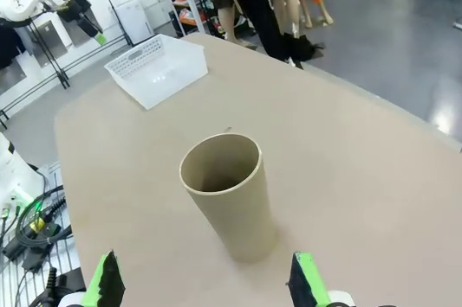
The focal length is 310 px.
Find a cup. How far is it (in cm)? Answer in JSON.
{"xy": [226, 193], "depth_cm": 28.6}
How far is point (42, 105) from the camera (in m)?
3.43
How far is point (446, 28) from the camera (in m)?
2.10
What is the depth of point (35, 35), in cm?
323.4
